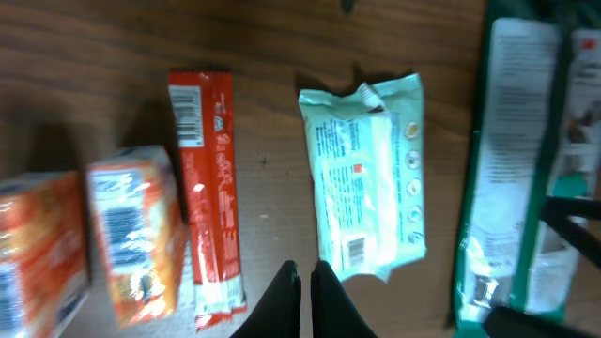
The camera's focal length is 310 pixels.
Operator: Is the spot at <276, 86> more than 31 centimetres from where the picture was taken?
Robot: No.
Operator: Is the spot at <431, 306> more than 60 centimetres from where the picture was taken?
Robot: No.
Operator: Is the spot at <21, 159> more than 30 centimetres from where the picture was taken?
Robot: No.
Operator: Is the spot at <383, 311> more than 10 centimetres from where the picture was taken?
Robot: Yes.
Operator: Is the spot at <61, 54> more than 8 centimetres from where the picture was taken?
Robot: Yes.
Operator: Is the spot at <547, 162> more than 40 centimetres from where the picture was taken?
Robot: No.
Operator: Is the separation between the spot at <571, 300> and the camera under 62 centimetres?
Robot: Yes.
